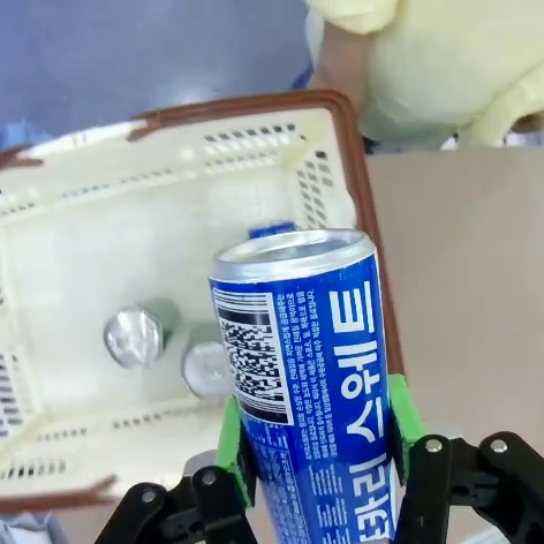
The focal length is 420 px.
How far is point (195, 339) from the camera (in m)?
0.459
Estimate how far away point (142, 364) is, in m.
0.322
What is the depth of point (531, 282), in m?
0.573
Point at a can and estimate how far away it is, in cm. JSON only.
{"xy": [296, 294], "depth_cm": 10.4}
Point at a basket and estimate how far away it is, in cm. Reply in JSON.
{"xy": [59, 233], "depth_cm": 41.7}
